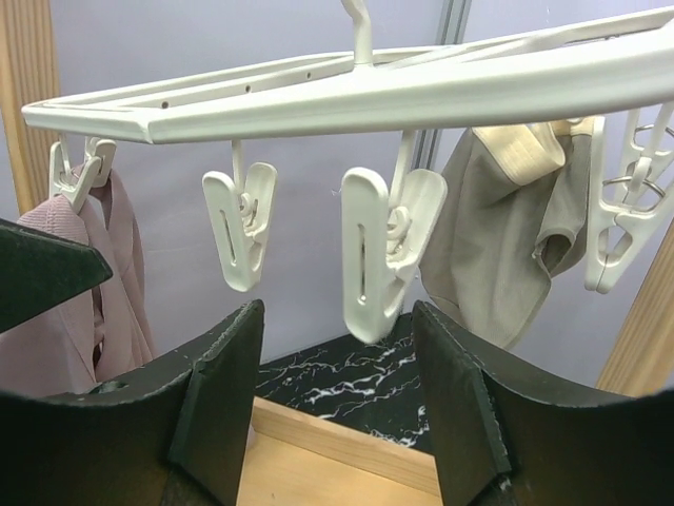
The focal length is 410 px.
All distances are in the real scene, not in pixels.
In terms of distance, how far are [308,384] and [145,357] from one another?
1.076 feet

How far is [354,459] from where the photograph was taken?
533 millimetres

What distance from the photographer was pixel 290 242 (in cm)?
69.0

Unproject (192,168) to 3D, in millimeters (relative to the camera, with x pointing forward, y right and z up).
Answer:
(544, -197, 118)

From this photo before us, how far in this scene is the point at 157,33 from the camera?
0.46m

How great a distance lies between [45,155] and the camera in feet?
1.20

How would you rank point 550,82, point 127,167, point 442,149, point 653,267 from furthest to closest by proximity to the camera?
1. point 442,149
2. point 127,167
3. point 653,267
4. point 550,82

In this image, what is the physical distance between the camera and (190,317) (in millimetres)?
627

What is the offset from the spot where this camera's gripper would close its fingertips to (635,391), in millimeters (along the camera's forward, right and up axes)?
(127, 201, -71)

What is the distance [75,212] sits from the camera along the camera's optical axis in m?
0.27

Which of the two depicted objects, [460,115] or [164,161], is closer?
[460,115]

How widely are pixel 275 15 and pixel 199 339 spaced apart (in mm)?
547

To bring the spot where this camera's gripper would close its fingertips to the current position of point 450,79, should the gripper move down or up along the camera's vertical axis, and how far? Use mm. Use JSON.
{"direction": "up", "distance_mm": 60}

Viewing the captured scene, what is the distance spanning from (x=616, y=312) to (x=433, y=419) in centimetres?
62.3

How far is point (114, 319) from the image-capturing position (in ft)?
1.08

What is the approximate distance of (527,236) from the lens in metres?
0.36

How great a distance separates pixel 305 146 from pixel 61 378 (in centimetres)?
45.2

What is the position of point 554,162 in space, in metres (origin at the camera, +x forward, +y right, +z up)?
(0.341, 0.178, 0.079)

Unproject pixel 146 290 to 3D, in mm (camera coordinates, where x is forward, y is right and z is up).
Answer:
(574, -272, -46)

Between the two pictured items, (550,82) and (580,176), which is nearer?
(550,82)

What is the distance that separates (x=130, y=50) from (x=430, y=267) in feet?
1.34

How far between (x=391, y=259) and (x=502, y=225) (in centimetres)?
28.6

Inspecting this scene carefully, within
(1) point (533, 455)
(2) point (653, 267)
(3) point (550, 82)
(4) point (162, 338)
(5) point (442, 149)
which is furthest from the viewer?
(5) point (442, 149)

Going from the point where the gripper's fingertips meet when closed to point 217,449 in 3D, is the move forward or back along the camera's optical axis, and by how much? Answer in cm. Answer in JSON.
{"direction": "back", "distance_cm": 5.5}

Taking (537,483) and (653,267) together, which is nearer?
(537,483)

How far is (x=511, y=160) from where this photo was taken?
351mm

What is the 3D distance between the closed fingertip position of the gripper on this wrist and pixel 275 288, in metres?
0.57
